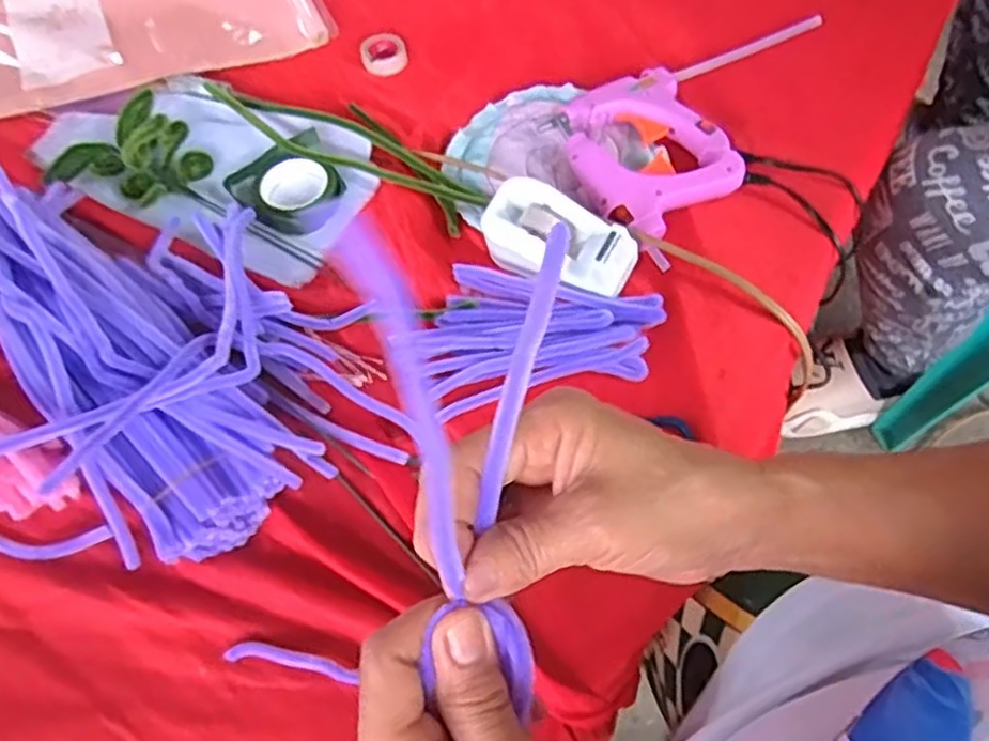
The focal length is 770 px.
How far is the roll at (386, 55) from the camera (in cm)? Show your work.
Edges: (359, 55), (408, 55)
Actual size ≈ 4.0 cm
Size in pixels = 408 − 359 = 49 px
Distance = focal length × actual size / size in pixels = 770 × 4.0 / 49 = 62.9 cm
